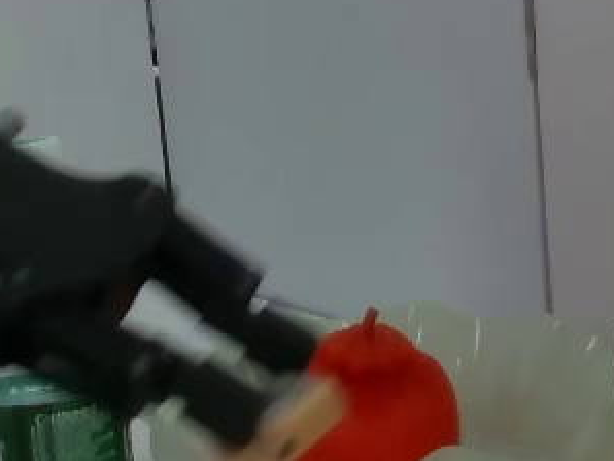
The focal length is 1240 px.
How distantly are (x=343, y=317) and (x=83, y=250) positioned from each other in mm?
488

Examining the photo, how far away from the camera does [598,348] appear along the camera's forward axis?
0.585m

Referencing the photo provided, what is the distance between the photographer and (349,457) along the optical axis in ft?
1.751

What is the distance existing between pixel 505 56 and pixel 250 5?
9.37 inches

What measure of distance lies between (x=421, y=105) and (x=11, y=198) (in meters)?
0.400

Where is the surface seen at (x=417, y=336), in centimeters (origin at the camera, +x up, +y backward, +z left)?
(-5.3, -63.5, -5.5)

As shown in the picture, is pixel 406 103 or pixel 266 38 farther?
pixel 266 38

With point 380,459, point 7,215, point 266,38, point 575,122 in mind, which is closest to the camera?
point 7,215

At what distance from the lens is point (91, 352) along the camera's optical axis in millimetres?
350

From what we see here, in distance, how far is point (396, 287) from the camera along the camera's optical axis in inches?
30.79

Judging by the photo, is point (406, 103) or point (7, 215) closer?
point (7, 215)

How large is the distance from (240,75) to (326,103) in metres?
0.101

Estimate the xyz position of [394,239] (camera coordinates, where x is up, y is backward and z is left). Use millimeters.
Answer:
(-6, -774, -53)

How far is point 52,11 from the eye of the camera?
0.914 m

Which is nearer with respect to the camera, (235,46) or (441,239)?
(441,239)

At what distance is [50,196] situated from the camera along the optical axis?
36.6cm

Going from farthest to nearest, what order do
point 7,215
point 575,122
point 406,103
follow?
point 406,103 → point 575,122 → point 7,215

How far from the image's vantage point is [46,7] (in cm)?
91.0

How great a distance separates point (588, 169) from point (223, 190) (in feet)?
1.148

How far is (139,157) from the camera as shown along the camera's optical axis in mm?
972

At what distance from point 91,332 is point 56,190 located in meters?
0.046

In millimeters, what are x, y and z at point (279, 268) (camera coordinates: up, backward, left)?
(-27, -886, 20)

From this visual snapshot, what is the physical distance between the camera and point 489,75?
2.220 ft
